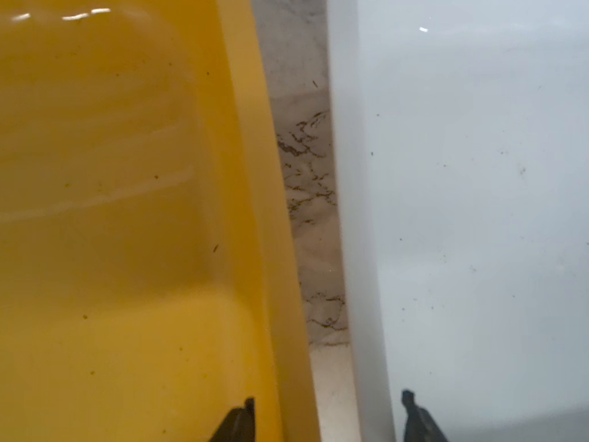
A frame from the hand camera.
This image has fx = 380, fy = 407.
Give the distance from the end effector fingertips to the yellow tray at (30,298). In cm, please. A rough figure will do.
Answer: 11
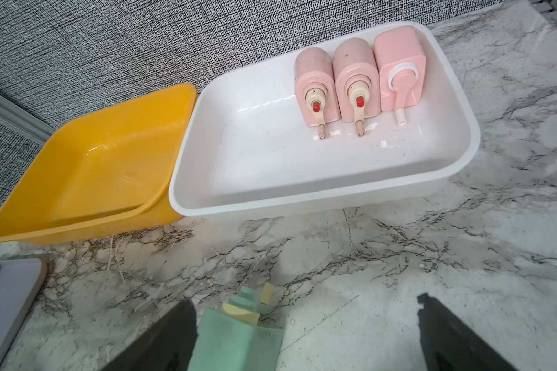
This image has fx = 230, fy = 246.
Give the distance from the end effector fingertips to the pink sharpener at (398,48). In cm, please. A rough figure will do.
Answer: 30
